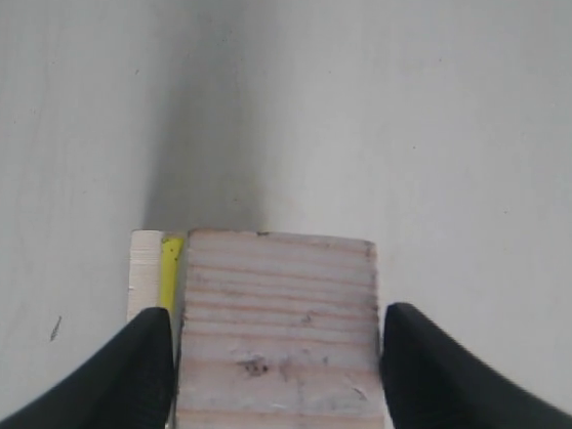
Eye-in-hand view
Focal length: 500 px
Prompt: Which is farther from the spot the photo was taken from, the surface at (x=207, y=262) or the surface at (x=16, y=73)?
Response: The surface at (x=16, y=73).

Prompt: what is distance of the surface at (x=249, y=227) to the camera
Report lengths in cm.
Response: 33 centimetres.

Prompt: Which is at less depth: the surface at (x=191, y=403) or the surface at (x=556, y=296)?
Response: The surface at (x=191, y=403).

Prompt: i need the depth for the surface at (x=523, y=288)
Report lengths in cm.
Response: 37 centimetres.

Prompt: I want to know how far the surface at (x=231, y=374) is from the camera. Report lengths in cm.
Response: 12 centimetres.

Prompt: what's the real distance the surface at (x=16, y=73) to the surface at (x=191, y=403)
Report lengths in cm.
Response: 28 centimetres.

